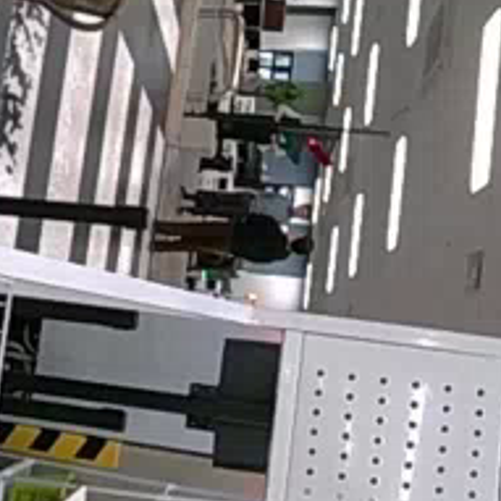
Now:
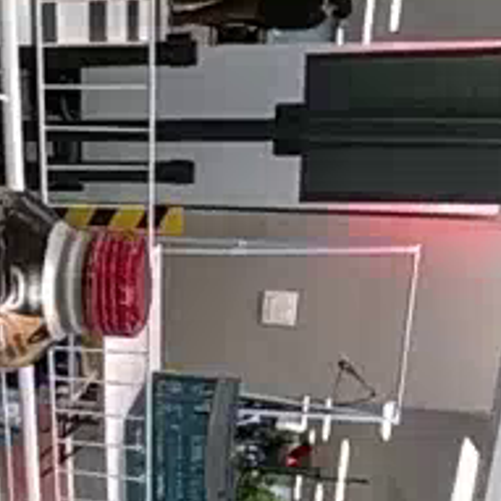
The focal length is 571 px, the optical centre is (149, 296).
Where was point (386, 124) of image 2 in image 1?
hidden
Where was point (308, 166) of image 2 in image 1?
[219, 440]
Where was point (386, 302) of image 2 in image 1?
out of view
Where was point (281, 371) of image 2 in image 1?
out of view
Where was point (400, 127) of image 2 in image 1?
hidden
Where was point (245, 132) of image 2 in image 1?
[164, 403]
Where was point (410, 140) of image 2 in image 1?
hidden
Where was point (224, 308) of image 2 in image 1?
out of view
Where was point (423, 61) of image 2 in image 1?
hidden
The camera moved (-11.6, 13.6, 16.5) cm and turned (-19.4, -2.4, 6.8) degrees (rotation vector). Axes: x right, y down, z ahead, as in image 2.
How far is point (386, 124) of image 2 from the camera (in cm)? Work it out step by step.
Same point in image 1: hidden, so can't triangulate
Depth ~ 120.4 cm
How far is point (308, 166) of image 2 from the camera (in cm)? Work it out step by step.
Same point in image 1: (219, 440)
Lens distortion: small
Without the rotation = (219, 440) rotated by (19.4, 2.4, -6.8) degrees = (246, 234)
Shift in y = 234 - 166 = 68 px
Pixels from centre = 234 - 296 = -62 px
Depth = (focal length * move down - pixels from centre * move ahead) / shift = (571 * 13.6 - (-62) * 16.5) / 68 = (7765.6 - (-1023)) / 68 = 8788.6 / 68 = 129.2 cm
